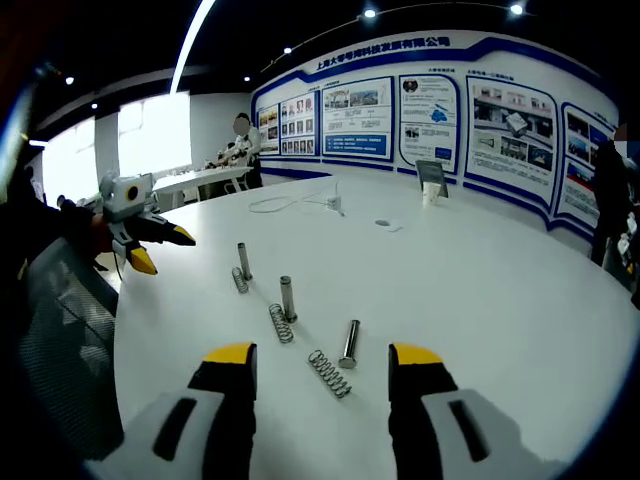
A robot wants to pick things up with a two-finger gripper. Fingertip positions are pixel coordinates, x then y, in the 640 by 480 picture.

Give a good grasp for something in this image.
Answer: [[335, 340], [366, 346]]

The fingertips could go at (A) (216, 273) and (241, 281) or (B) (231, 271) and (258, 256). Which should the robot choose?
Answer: B

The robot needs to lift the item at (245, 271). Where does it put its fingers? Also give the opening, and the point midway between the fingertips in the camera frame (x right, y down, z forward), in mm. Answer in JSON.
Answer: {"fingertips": [[229, 262], [254, 269]], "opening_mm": 50, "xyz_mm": [-120, 30, 291]}

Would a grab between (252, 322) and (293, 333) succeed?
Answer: No

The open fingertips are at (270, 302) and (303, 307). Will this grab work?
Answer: Yes

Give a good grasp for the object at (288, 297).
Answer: [[269, 299], [305, 307]]

